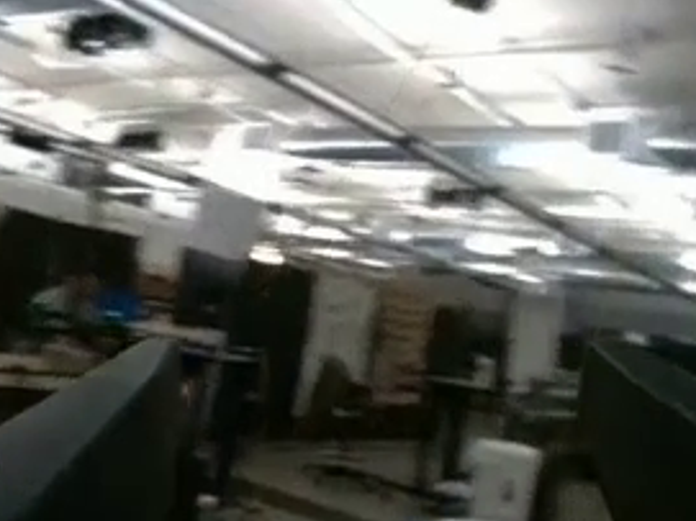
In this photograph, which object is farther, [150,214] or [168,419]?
[150,214]

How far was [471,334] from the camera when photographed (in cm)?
543.1

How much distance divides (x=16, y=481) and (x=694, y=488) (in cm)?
6.3

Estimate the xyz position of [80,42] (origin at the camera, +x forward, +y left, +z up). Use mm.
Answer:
(4514, 1480, 1211)

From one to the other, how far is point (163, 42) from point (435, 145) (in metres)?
1.80

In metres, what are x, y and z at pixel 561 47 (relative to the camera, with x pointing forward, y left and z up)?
(3.964, -1.010, 1.016)

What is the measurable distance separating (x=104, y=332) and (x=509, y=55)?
2.49 meters

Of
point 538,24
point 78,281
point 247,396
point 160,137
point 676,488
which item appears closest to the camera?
point 676,488

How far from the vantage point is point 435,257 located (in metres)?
5.39

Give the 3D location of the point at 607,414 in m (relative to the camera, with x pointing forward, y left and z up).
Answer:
(0.101, -0.031, -0.018)

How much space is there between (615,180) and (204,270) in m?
2.54

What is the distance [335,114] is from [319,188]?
1.726 feet

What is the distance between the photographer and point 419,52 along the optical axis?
4226 millimetres

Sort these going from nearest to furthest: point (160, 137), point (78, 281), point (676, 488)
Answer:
1. point (676, 488)
2. point (78, 281)
3. point (160, 137)

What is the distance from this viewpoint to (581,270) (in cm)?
537.2

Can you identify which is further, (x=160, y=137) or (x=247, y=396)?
(x=160, y=137)

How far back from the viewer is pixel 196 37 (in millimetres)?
4155

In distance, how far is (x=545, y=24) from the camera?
12.389 ft

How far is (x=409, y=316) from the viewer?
5408 millimetres

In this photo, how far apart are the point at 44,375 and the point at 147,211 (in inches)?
61.42

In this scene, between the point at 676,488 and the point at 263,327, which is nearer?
the point at 676,488

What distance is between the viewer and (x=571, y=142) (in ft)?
16.78

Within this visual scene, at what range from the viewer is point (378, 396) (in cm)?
537.8
